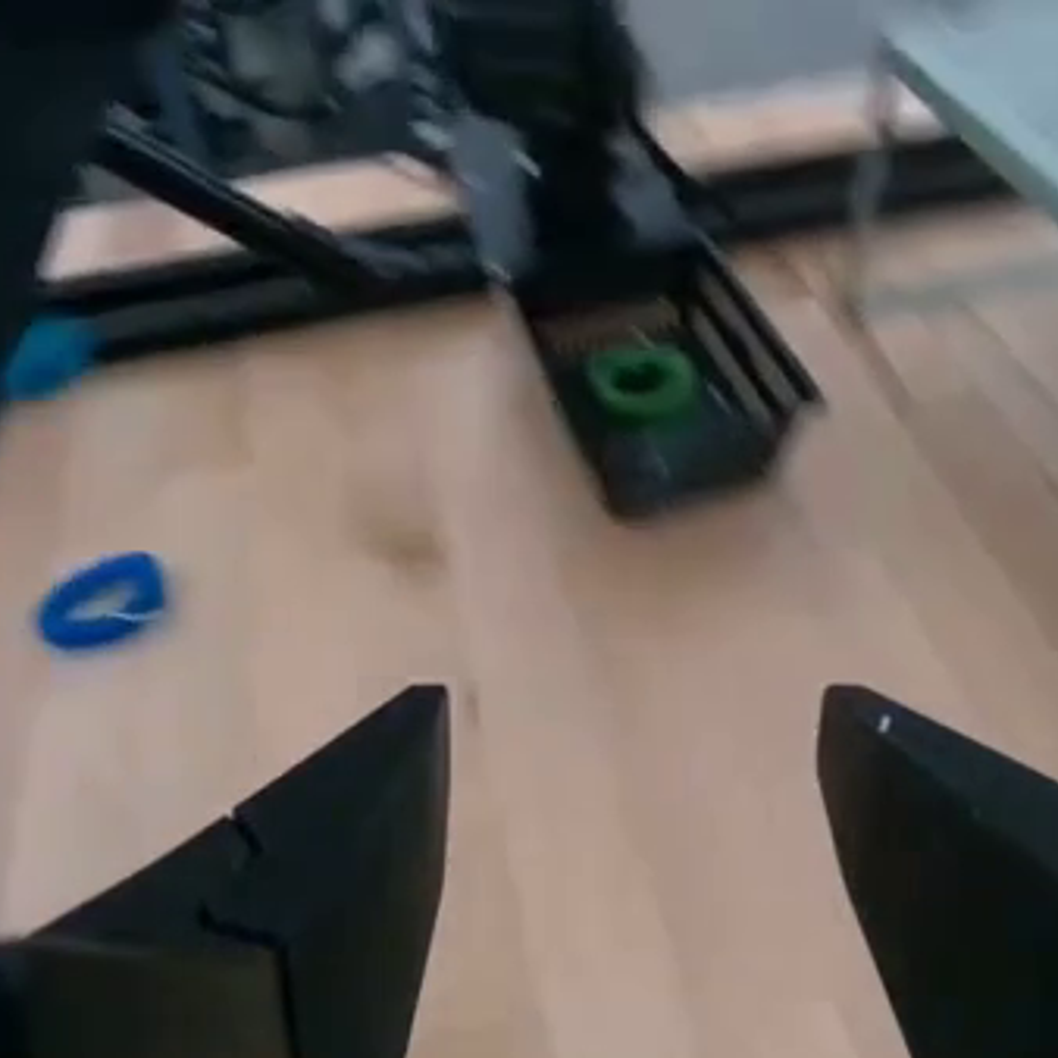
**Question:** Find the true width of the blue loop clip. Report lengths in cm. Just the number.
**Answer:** 5.9

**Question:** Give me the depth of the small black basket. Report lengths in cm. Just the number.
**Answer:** 45.4

